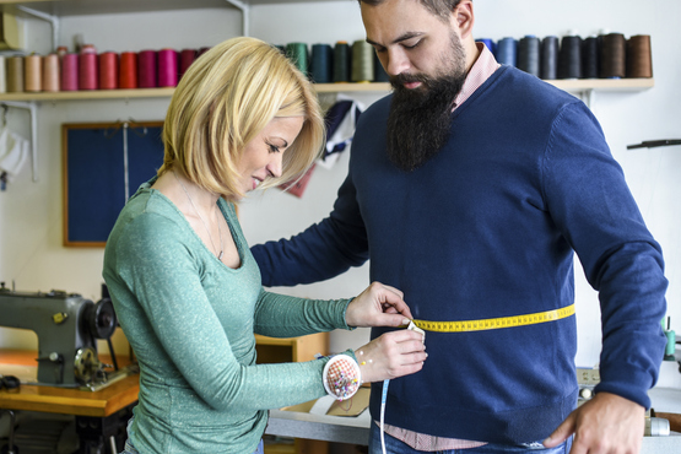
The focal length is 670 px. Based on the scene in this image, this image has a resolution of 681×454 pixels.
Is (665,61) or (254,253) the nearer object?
(254,253)

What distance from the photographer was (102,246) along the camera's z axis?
353 centimetres

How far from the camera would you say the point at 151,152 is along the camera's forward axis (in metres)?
3.41

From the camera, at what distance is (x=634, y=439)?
0.94 m

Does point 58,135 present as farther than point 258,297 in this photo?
Yes

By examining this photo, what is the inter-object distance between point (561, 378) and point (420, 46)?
741mm

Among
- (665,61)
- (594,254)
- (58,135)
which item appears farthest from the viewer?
(58,135)

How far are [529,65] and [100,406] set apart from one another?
2156mm

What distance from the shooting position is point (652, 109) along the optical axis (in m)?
2.81

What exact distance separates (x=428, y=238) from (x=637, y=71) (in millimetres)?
1730

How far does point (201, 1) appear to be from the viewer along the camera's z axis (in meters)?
3.16

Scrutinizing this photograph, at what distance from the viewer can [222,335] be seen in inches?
48.2

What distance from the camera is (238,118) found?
50.2 inches

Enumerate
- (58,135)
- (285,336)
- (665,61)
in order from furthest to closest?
(58,135)
(665,61)
(285,336)

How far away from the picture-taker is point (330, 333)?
321 centimetres

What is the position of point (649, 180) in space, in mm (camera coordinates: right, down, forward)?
(1327, -197, 2825)

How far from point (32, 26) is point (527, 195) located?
124 inches

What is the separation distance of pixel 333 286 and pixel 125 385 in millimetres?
1006

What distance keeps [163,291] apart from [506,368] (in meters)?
0.67

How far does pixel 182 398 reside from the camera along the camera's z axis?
1.32m

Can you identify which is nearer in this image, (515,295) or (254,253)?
(515,295)

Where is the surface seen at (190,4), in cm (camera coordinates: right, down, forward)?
(-71, -106, 321)

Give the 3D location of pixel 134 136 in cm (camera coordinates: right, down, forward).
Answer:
(-105, -46, 343)
